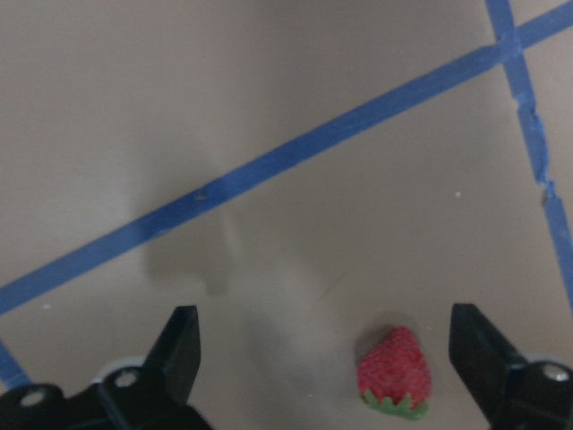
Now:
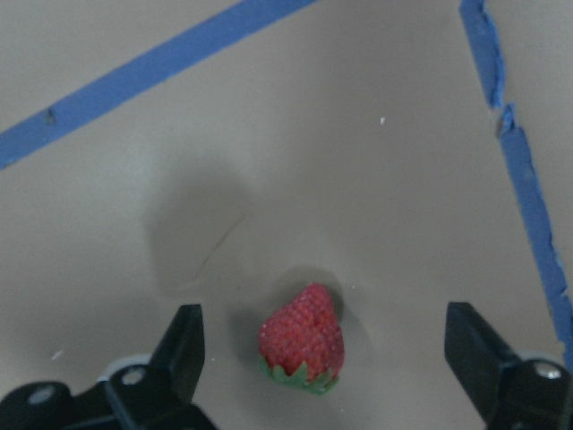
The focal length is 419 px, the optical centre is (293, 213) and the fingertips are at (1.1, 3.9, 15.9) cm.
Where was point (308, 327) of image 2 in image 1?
[409, 364]
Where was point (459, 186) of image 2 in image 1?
[514, 243]
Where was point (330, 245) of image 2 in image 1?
[412, 293]
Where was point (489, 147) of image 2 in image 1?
[536, 213]
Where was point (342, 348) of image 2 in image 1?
[430, 379]
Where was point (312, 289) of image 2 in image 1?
[401, 332]
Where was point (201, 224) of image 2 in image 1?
[313, 279]
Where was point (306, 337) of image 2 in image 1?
[408, 373]
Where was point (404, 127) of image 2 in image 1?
[473, 199]
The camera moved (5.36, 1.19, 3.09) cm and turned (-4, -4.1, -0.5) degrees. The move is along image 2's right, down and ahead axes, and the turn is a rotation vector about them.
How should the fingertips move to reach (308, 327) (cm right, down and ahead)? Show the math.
Same point in image 1: (409, 364)
Lens distortion: small
Without the rotation = (409, 364) rotated by (4, 4.1, 0.5) degrees = (438, 336)
Parallax in x = 438 − 308 = 130 px
Pixels from centre = 438 − 293 = 145 px
Depth = (focal length × move right − pixels from centre × move ahead) / parallax = (419 × 5.36 − 145 × 3.09) / 130 = (2245.84 − 448.05) / 130 = 1797.79 / 130 = 13.8 cm
Right of the camera = (x − centre x) × depth / focal length = (308 − 293) × 13.8 / 419 = 0.5 cm
Down from the camera = (y − centre y) × depth / focal length = (327 − 213) × 13.8 / 419 = 3.8 cm
Offset = (right, down, depth) − fingertips = (0.5, 3.8, 13.8) − (1.1, 3.9, 15.9) = (-0.6, -0.1, -2.1) cm
Between the fingers? yes
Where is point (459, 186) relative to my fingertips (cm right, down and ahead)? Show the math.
Same point in image 1: (514, 243)
Lens distortion: small
Without the rotation = (514, 243) rotated by (4, 4.1, 0.5) degrees = (553, 216)
Parallax in x = 553 − 459 = 94 px
Pixels from centre = 553 − 293 = 260 px
Depth = (focal length × move right − pixels from centre × move ahead) / parallax = (419 × 5.36 − 260 × 3.09) / 94 = (2245.84 − 803.4) / 94 = 1442.44 / 94 = 15.3 cm
Right of the camera = (x − centre x) × depth / focal length = (459 − 293) × 15.3 / 419 = 6.1 cm
Down from the camera = (y − centre y) × depth / focal length = (186 − 213) × 15.3 / 419 = -1.0 cm
Offset = (right, down, depth) − fingertips = (6.1, -1.0, 15.3) − (1.1, 3.9, 15.9) = (5.0, -4.9, -0.6) cm
Between the fingers? no
